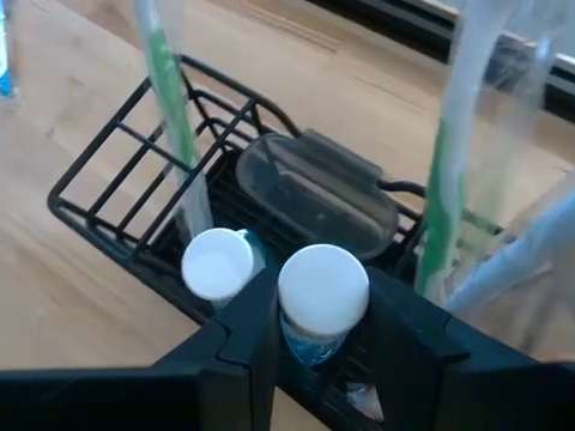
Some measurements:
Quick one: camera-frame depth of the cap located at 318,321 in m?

0.088 m

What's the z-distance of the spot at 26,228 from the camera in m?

0.235 m

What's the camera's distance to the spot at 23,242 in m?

0.232 m

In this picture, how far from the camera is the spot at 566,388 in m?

0.037 m

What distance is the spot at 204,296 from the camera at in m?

0.111 m

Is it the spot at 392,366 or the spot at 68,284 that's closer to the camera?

The spot at 392,366

